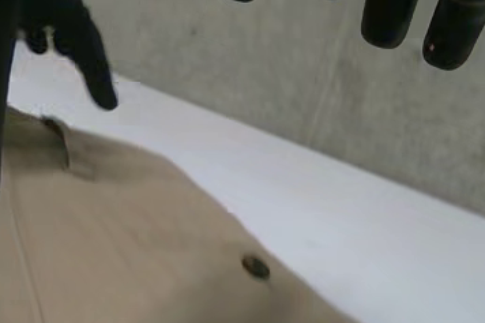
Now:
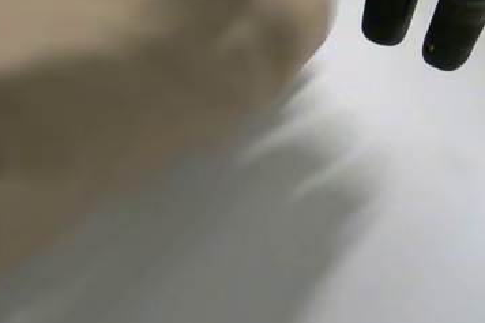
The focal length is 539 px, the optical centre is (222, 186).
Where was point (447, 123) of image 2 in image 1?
[356, 304]
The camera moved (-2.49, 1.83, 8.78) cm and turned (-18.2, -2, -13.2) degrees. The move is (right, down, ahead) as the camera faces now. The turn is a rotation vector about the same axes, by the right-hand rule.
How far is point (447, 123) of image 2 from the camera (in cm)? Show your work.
Match in image 1: (356, 304)
Lens distortion: small
Corrected for the turn = (356, 304) rotated by (18.2, 2, 13.2) degrees = (362, 162)
Parallax in x = 362 − 447 = -85 px
Pixels from centre = 362 − 222 = 140 px
Depth = (focal length × move right − pixels from centre × move ahead) ÷ parallax = (539 × (-2.49) − 140 × 8.78) ÷ (-85) = (-1342.11 − 1229.2) ÷ (-85) = -2571.31 ÷ (-85) = 30.3 cm
